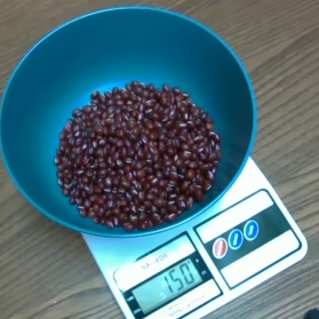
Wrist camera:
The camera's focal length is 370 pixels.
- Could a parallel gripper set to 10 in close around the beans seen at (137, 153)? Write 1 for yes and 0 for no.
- 1
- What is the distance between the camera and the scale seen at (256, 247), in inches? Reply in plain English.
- The scale seen at (256, 247) appears at a camera distance of 11 in.
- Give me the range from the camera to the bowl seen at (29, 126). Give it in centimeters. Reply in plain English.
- The distance between the lens and the bowl seen at (29, 126) is 28 cm.
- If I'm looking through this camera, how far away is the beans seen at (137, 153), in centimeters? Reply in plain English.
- The beans seen at (137, 153) is at a depth of 28 cm.
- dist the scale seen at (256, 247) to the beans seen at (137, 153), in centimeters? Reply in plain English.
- The straight-line distance between the scale seen at (256, 247) and the beans seen at (137, 153) is 12 cm.
